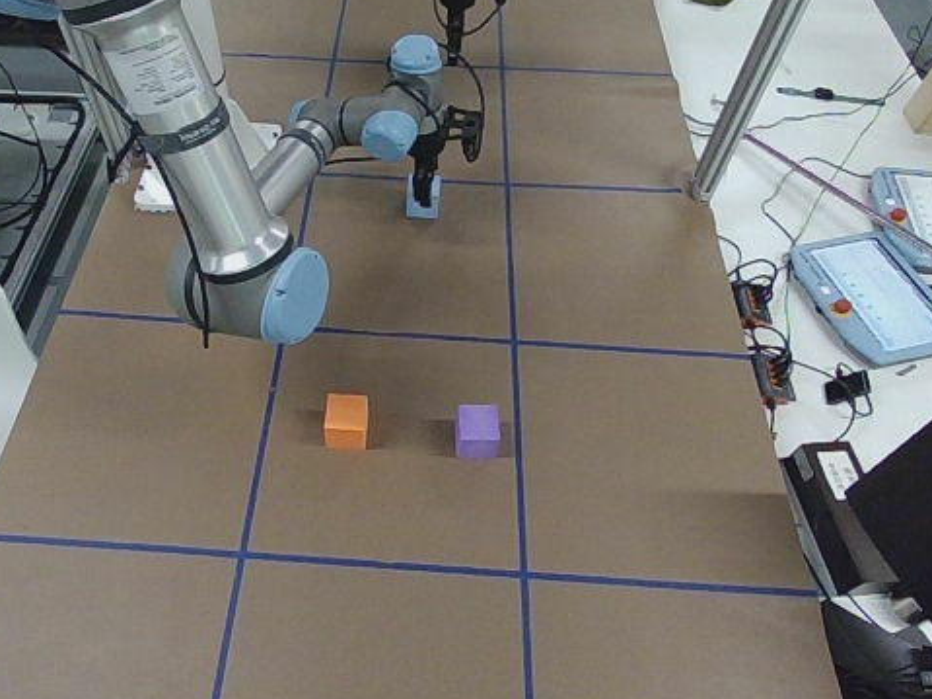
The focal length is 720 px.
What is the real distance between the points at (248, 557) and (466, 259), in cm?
66.5
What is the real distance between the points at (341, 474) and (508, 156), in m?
0.795
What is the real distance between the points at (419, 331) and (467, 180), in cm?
40.0
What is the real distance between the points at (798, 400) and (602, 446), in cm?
43.8
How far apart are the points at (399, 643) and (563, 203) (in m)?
0.903
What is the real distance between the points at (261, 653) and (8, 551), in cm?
39.6
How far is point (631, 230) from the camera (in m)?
1.388
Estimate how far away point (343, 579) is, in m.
1.001
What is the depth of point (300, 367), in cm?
119.9
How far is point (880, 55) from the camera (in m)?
1.903
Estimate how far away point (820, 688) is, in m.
0.920
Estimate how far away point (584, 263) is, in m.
1.339
